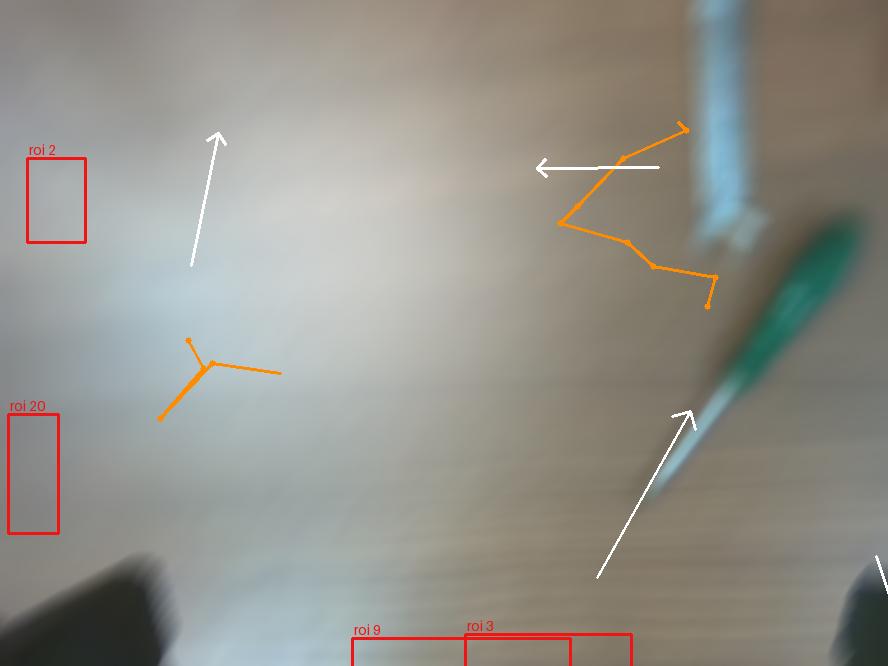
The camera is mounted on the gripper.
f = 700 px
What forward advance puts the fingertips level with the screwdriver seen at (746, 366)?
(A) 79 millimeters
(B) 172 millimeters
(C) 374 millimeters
(B)
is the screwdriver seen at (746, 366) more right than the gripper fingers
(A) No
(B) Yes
(B)
